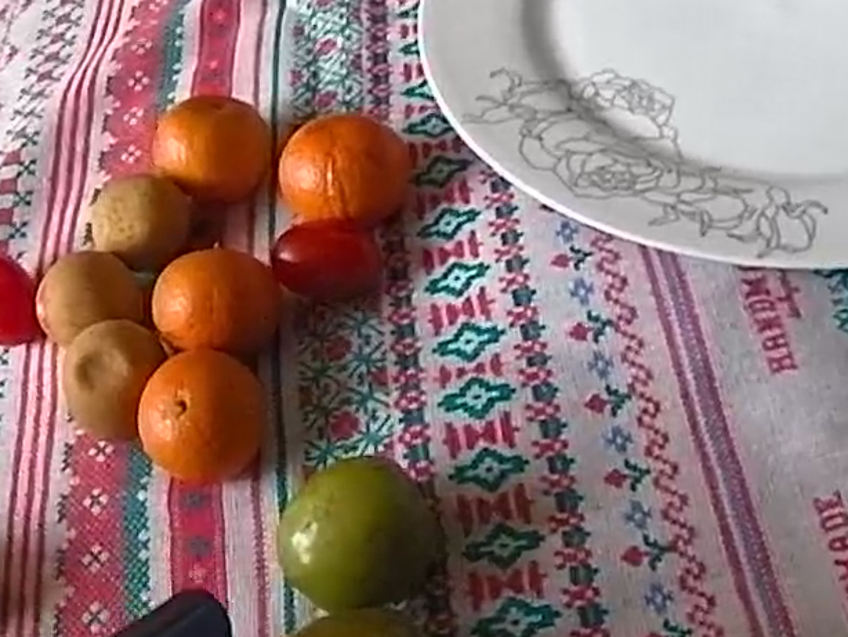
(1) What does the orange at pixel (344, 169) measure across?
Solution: 1.3 inches
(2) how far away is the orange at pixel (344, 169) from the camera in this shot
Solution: 9.7 inches
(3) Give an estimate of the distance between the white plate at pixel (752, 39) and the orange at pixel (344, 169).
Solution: 4.8 inches
